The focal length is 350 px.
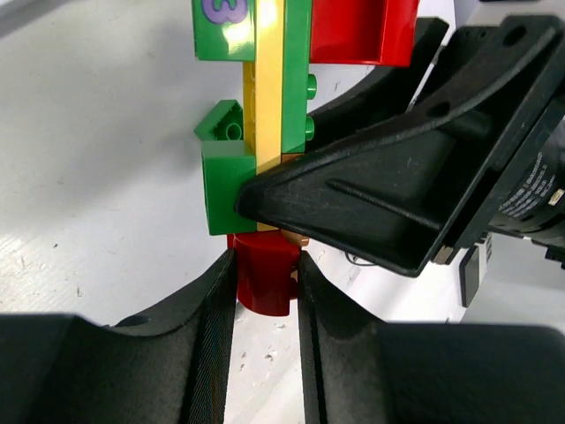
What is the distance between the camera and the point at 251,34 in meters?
0.108

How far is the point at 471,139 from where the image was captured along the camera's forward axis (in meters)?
0.124

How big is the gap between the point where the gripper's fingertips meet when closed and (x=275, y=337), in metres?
0.221

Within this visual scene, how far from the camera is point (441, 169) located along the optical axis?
0.441 feet

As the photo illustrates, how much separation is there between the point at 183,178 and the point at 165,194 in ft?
0.055

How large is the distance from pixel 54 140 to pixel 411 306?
22.73 inches

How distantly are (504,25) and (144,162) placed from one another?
0.197 metres

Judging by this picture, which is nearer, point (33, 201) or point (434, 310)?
point (33, 201)

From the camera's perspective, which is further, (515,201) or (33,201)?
(33,201)

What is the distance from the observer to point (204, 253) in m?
0.268

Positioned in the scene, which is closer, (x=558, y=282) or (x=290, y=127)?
(x=290, y=127)

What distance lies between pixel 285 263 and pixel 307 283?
0.105 feet

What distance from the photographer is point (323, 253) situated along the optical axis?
0.372 metres

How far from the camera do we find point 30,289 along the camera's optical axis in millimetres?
192

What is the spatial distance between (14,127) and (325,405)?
19.4cm

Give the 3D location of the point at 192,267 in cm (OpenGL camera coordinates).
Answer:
(-6.7, -4.0, -26.4)

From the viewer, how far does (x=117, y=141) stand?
207 millimetres

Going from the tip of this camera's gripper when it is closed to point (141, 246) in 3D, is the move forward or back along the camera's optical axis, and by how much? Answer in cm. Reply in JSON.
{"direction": "forward", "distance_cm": 8.3}

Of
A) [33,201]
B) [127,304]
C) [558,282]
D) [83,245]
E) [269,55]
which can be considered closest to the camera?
[269,55]

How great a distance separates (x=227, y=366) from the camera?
12.1 cm

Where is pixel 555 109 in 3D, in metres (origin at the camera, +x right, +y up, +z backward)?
(0.096, 0.037, -0.119)

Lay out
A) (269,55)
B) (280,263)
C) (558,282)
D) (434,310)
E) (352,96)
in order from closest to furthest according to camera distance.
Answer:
(269,55), (280,263), (352,96), (434,310), (558,282)

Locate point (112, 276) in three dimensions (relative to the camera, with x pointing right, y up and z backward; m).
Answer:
(-0.109, -0.041, -0.223)

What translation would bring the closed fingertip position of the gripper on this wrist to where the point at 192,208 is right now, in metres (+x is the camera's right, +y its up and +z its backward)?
(-0.059, 0.022, -0.103)

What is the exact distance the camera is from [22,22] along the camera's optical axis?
0.165m

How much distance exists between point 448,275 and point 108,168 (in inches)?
26.28

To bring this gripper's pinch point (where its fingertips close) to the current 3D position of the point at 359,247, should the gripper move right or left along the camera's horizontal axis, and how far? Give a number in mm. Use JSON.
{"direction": "right", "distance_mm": 37}
